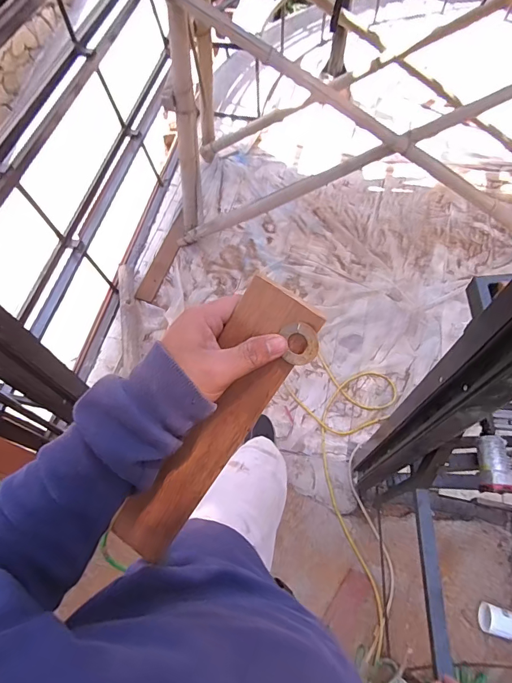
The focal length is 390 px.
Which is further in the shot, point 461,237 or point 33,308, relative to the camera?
point 461,237

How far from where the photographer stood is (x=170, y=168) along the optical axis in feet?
6.681

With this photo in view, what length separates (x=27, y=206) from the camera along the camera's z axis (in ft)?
4.190

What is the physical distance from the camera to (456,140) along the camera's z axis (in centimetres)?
207.9

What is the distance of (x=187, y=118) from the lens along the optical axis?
1.400 metres

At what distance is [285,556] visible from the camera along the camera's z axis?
1163 millimetres

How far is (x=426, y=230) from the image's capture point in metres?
1.796

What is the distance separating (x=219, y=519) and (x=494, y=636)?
100.3 cm

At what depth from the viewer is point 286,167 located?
202.3cm

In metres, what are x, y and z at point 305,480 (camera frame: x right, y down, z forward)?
(0.159, 0.447, 1.260)

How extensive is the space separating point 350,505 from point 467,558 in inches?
13.87

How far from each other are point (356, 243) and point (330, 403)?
0.774 meters

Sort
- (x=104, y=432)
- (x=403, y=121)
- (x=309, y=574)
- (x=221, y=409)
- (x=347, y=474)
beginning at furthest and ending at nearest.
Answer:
(x=403, y=121) → (x=347, y=474) → (x=309, y=574) → (x=221, y=409) → (x=104, y=432)

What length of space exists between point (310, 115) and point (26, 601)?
2514 mm

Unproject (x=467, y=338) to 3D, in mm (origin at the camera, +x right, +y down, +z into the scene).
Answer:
(306, -4, 568)

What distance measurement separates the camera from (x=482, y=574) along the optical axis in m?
1.121

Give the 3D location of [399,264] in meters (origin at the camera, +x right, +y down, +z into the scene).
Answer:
(0.622, -0.331, 1.698)

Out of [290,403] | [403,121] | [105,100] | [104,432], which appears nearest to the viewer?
[104,432]

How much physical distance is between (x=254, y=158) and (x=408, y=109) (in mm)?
1005

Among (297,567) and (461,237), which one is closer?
(297,567)

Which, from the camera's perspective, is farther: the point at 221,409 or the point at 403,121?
the point at 403,121

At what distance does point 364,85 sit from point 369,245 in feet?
4.316

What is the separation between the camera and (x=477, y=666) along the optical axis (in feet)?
3.372
